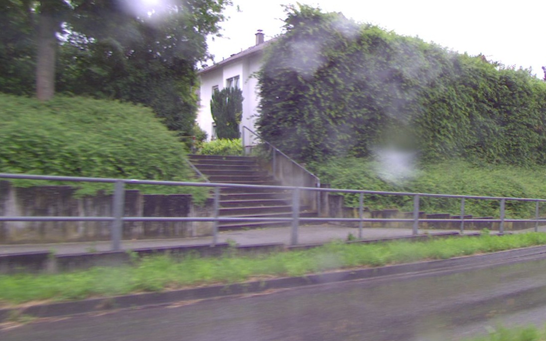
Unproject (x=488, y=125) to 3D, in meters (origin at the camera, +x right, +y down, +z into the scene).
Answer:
(8.80, -1.78, 19.32)

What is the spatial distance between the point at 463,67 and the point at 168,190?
12663mm

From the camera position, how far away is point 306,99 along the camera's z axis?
13.5 m

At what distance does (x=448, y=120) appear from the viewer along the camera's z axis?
56.5ft

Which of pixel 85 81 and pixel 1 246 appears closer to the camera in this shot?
pixel 1 246

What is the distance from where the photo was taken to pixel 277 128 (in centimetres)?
1427

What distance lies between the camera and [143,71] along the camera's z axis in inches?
641

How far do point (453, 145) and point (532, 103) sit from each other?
556 cm

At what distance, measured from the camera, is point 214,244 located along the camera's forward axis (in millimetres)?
7679

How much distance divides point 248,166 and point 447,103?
25.3 ft

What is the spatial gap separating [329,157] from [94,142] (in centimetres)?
654

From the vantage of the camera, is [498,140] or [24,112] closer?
[24,112]

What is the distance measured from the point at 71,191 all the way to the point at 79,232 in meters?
0.70

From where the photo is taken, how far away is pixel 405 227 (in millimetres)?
11067

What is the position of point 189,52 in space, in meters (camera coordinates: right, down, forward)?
(-2.86, -3.91, 17.20)

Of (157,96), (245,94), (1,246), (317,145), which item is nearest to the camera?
(1,246)

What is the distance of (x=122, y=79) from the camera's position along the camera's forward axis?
52.8 feet

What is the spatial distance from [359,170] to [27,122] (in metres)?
7.69

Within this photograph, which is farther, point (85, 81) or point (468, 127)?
point (468, 127)

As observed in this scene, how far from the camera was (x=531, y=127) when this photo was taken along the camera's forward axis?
71.0 ft

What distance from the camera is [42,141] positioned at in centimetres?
879

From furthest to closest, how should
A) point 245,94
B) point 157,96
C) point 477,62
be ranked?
point 245,94
point 477,62
point 157,96

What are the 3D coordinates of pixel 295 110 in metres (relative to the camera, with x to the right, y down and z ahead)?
(0.65, -1.57, 13.40)
